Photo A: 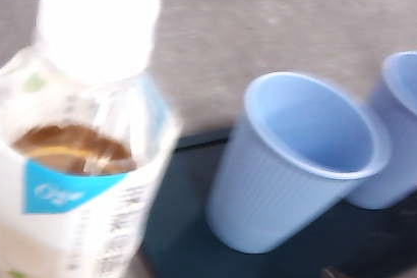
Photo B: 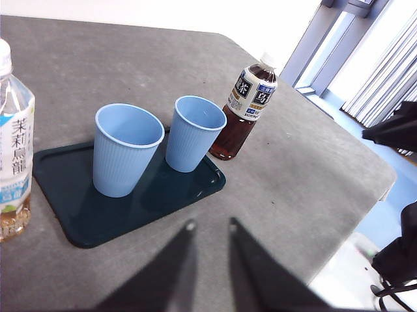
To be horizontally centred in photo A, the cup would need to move left.
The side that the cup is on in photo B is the left.
